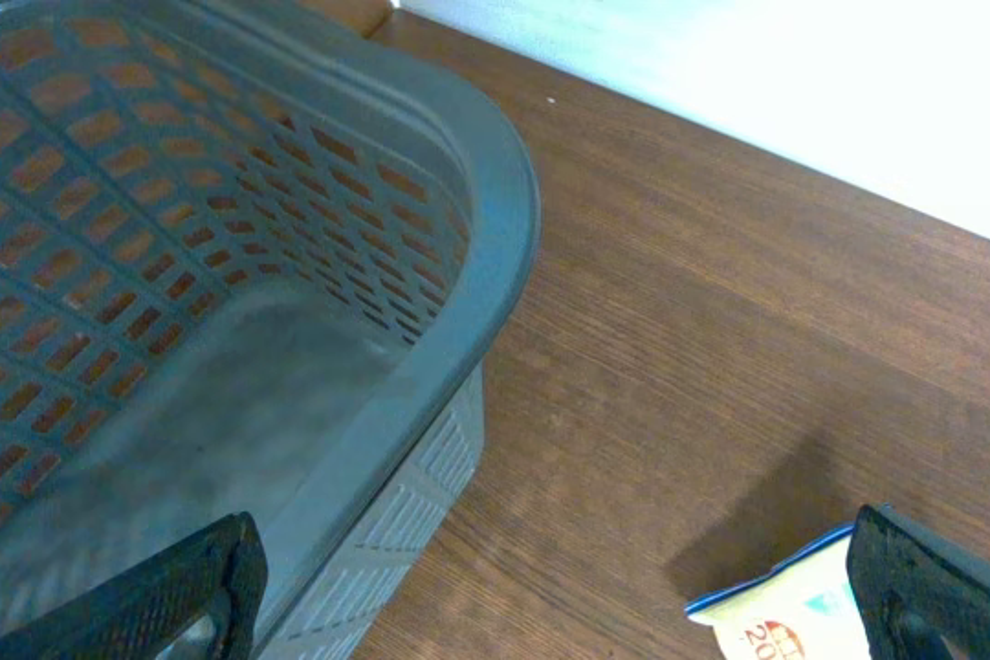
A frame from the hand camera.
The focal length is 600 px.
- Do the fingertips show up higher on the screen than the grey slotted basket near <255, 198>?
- No.
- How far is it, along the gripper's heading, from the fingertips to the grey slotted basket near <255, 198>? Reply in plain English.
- 297 mm along the approach axis.
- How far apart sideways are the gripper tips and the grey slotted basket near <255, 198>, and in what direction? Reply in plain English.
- Around 191 mm to the left.
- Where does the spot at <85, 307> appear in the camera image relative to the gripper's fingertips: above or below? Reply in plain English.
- The spot at <85, 307> appears above the gripper's fingertips in the camera image.
